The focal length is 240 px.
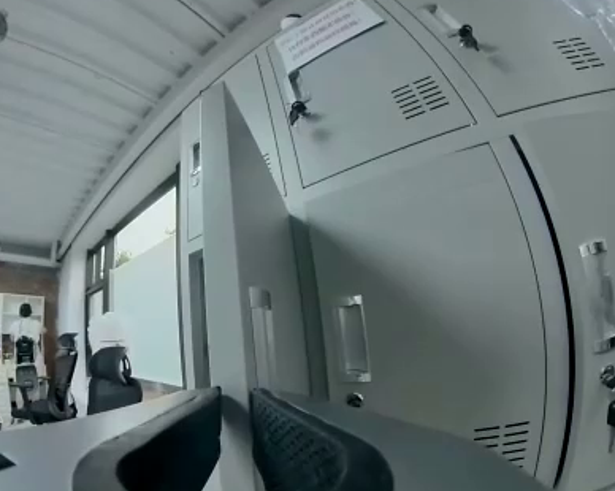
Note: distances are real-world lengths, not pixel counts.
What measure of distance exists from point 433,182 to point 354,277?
15.5 cm

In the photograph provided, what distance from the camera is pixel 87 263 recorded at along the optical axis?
2.693m

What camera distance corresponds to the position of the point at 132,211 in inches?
87.61

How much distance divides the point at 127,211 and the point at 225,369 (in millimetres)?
2929

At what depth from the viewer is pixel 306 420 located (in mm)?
73

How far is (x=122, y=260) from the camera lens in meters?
2.223

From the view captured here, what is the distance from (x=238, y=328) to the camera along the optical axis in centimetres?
10.3

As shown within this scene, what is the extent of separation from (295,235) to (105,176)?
2502mm

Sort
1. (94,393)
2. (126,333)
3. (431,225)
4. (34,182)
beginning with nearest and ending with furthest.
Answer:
(431,225)
(94,393)
(126,333)
(34,182)

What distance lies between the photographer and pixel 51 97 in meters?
0.974

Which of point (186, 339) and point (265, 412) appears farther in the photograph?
point (186, 339)

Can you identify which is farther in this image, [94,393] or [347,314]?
[94,393]

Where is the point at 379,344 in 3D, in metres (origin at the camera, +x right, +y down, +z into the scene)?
(0.091, 0.116, 0.279)

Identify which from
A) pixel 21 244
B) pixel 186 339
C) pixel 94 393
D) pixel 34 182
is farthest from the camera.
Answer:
pixel 21 244

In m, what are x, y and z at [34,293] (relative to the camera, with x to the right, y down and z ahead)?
(-4.375, 0.661, 2.215)

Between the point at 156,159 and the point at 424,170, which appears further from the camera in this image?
the point at 156,159

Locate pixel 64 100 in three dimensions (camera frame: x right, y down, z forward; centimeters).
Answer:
(-166.4, -118.3, 106.0)

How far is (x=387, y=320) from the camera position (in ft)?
0.931

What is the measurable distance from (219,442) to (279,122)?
0.478m

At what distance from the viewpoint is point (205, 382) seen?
15.50 inches

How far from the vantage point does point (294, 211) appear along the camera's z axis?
15.00 inches

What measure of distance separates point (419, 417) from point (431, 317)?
117 millimetres

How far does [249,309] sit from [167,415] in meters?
0.060
